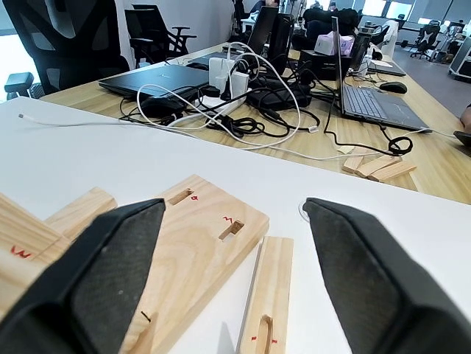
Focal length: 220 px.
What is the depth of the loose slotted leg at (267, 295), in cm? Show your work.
True size ≈ 3.5 cm
Edge pixels: (252, 294), (288, 297)
Size in pixels = √((288 - 252)² + (297 - 294)²) = 36 px
Distance from the camera = focal length · true size / size in pixels = 220 · 3.5 / 36 = 21.4 cm
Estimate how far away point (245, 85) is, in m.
0.614
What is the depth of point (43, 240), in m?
0.154
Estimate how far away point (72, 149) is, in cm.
40.1
